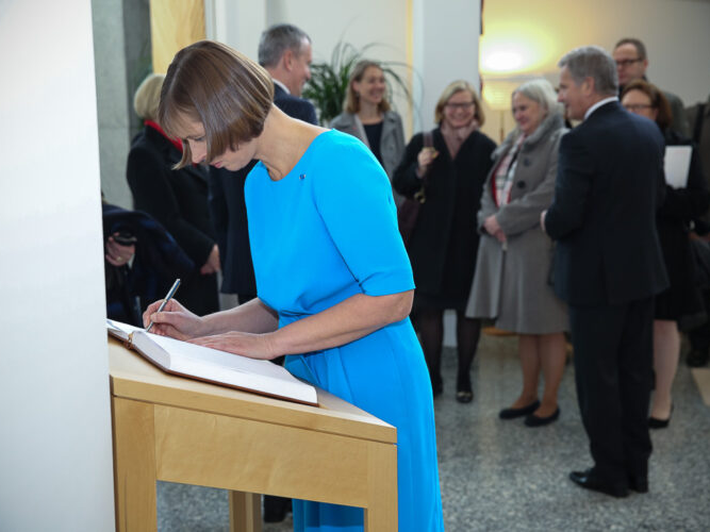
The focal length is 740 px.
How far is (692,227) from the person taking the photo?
3.78 meters

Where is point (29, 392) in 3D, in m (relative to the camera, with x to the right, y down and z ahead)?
(-0.32, 0.12, 0.73)

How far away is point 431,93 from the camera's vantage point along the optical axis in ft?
15.0

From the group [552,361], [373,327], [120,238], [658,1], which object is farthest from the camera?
[658,1]

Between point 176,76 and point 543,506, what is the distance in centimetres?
204

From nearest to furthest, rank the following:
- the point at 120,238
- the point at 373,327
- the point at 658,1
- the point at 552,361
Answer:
the point at 373,327, the point at 120,238, the point at 552,361, the point at 658,1

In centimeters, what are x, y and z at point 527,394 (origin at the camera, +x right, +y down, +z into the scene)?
(82, 61, 352)

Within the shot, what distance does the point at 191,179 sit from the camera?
2789 millimetres

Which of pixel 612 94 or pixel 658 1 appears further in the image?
pixel 658 1

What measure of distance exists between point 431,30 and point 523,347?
2.13m

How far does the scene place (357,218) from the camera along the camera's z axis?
1.13 meters

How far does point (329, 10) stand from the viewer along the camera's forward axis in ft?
15.8

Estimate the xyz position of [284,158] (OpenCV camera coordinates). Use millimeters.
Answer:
(-116, -178, 1228)

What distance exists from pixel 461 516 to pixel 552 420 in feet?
3.51

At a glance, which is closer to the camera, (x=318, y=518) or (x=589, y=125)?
(x=318, y=518)

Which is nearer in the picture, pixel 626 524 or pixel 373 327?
pixel 373 327

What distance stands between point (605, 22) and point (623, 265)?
14.0ft

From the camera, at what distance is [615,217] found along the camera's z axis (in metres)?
2.44

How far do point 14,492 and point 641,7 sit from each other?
6303mm

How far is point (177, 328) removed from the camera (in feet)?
4.16

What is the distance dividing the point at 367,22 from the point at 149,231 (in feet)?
9.99

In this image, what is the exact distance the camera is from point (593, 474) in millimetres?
2659

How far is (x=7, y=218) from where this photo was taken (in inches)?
27.8
